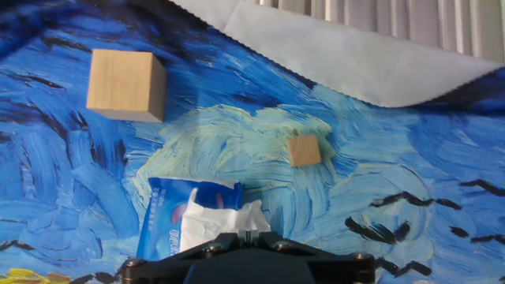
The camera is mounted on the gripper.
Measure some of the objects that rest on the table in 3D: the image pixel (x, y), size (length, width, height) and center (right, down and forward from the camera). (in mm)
- blue tissue packet: [160, 235]; [92, 76, 50]; [-59, 76, 357] mm
- small wooden cube: [123, 85]; [64, 63, 54]; [-125, -54, 370] mm

